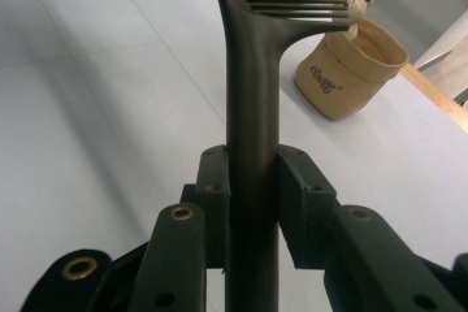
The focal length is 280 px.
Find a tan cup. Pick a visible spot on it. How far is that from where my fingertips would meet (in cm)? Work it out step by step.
Where the fingertips would meet: at (248, 172), depth: about 11.2 cm
Tan cup: at (346, 70), depth: about 25.9 cm
Forward = object depth - fingertip depth = 25.9 - 11.2 = 14.7 cm
Right of the fingertips: about 10.2 cm
Down from the fingertips: about -8.5 cm
Distance = sqrt(forward^2 + right^2 + down^2) = sqrt(14.7^2 + 10.2^2 + (-8.5)^2) = 19.8 cm
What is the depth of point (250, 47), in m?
0.089
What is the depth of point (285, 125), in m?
0.280
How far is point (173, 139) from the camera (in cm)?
23.6
